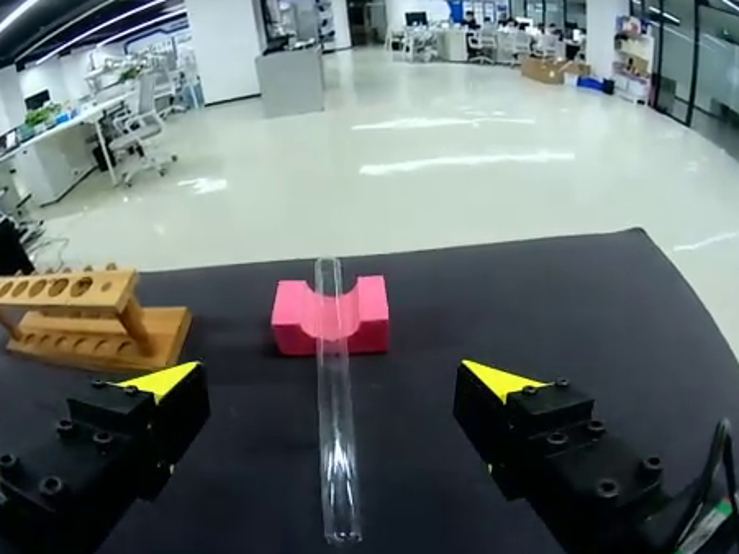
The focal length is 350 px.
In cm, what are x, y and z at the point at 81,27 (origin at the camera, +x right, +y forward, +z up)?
(-492.3, 314.6, 422.4)

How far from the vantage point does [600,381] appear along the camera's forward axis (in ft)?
0.690

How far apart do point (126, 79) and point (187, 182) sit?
241.5 centimetres

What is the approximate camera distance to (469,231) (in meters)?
1.780

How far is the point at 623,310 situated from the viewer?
25.7 cm

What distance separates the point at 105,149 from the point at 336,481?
3.504 m

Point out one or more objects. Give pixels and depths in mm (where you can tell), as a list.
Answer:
- clear glass test tube (333, 423)
- pink block (331, 318): 241 mm

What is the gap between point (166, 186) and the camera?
2386mm

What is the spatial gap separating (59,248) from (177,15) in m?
4.651

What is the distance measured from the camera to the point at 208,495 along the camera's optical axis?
16.2cm

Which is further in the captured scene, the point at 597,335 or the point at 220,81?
the point at 220,81

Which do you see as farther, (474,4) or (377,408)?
(474,4)

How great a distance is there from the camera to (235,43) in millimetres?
3637

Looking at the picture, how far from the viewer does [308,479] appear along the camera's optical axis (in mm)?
177

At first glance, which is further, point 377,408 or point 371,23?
point 371,23

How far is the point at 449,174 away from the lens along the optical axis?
227.1 centimetres

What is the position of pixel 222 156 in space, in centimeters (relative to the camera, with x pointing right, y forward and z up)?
(-130.1, 274.1, 105.8)

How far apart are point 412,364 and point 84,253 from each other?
246.1 cm
